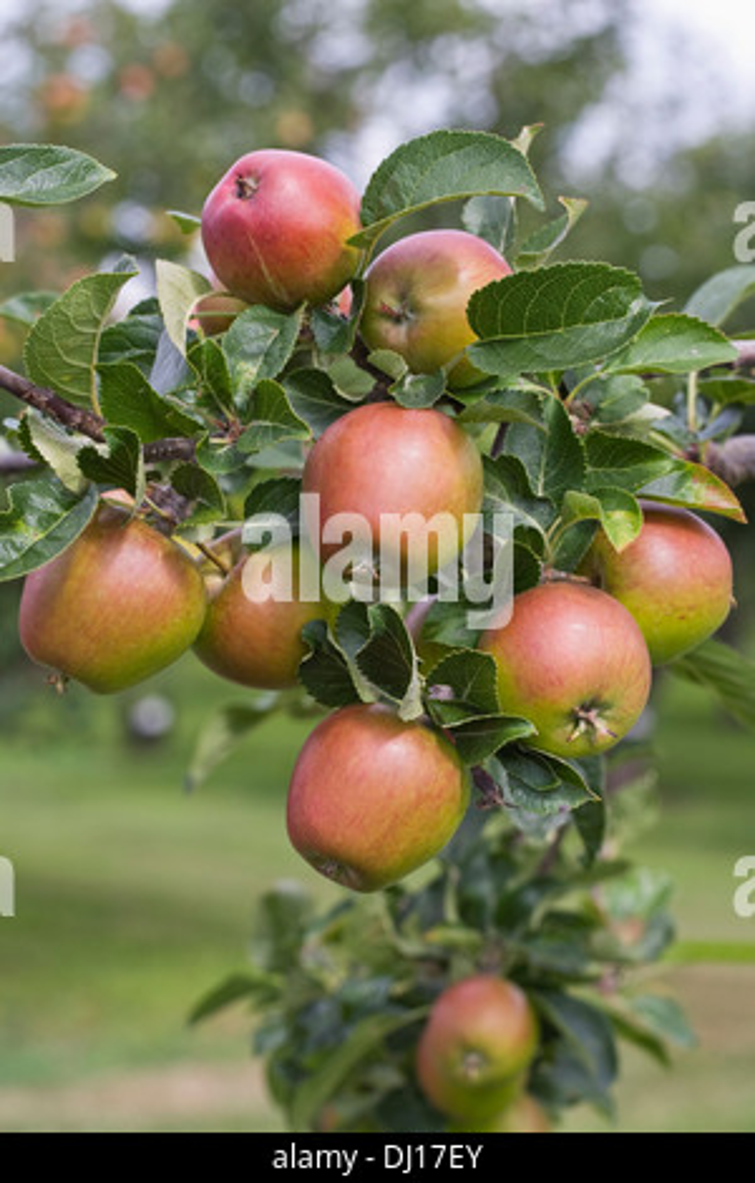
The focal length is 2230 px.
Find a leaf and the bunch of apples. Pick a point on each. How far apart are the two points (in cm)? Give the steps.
Leaf: pixel (444, 177), depth ≈ 87.2 cm
Bunch of apples: pixel (373, 474), depth ≈ 85.7 cm
Gap across the image ≈ 12.0 cm
Depth gap = 87.2 − 85.7 = 1.5 cm
Distance = √(gap across the image² + depth gap²) = √(12.0² + 1.5²) = 12.1 cm
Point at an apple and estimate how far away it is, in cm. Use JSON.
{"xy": [114, 605], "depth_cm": 89.6}
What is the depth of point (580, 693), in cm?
88.2
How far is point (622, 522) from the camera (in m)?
0.892
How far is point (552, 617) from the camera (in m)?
0.887
